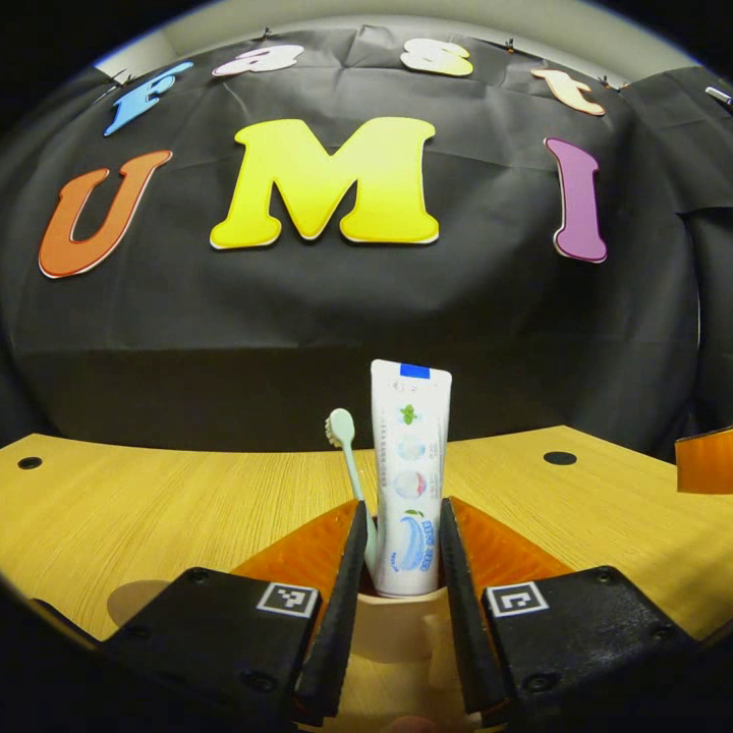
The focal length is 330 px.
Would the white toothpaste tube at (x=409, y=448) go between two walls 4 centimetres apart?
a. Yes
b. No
a. Yes
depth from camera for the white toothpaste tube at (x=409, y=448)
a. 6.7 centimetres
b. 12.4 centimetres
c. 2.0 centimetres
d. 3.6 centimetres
b. 12.4 centimetres
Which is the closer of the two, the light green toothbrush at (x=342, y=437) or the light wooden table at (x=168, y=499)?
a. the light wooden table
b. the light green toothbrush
b. the light green toothbrush
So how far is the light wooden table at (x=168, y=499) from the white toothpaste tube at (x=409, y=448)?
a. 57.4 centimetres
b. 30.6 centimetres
b. 30.6 centimetres
